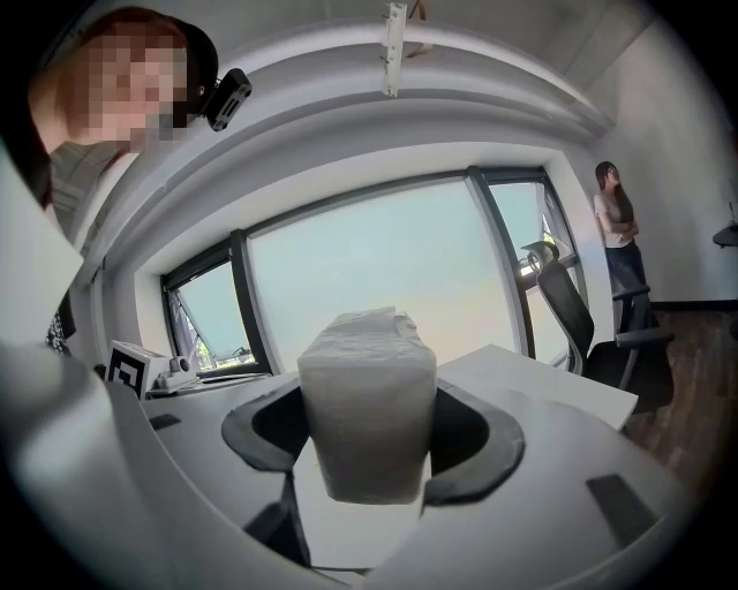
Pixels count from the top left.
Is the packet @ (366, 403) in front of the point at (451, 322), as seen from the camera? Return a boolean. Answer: True
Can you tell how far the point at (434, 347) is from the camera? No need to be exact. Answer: About 1035 mm.
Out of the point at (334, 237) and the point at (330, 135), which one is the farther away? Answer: The point at (334, 237).
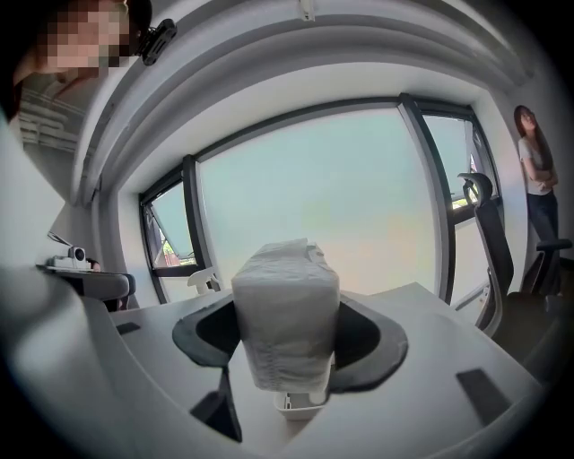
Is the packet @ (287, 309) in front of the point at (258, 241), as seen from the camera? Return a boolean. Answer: True
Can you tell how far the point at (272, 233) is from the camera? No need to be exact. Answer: About 874 mm.
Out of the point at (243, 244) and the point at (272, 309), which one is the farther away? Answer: The point at (243, 244).
